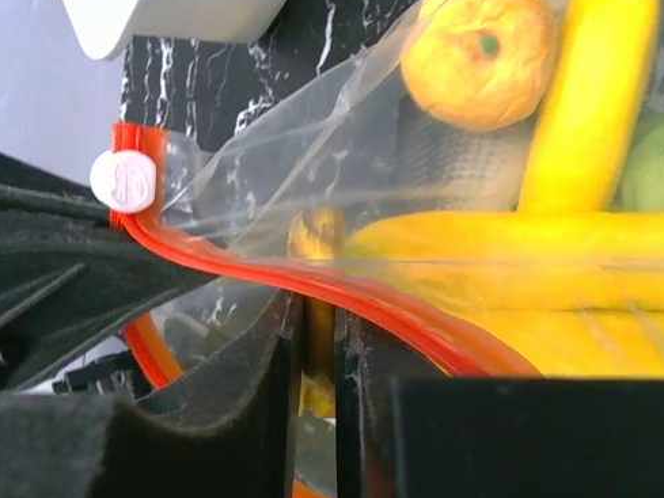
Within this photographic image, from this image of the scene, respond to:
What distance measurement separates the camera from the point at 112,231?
16.0 cm

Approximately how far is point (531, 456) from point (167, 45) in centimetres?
66.5

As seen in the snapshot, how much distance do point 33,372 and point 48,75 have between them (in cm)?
61.6

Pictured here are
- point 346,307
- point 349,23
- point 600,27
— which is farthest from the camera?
point 349,23

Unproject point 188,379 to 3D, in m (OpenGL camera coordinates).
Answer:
(-0.021, -0.019, -0.090)

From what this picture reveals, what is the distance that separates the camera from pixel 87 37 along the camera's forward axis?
16.87 inches

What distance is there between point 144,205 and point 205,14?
1.086 feet

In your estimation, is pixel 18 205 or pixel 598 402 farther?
pixel 18 205

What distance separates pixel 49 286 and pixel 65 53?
2.070ft

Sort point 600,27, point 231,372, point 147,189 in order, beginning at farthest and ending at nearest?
point 600,27
point 147,189
point 231,372

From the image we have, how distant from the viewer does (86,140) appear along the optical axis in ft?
2.453

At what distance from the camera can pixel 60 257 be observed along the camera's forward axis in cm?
16.1

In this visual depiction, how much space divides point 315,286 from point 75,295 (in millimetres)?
84

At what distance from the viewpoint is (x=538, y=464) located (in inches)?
1.34

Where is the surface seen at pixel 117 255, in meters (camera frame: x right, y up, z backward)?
(-0.057, -0.002, -0.159)

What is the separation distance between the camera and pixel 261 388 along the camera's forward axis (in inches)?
3.43

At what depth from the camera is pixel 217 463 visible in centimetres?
6.3

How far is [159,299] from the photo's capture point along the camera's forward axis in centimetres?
17.3

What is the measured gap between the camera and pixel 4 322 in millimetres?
166

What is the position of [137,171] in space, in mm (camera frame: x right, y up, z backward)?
(-50, 20, -155)

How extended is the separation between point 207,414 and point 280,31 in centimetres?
47.1

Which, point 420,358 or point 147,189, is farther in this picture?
point 147,189

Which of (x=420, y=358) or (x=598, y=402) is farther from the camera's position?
(x=420, y=358)
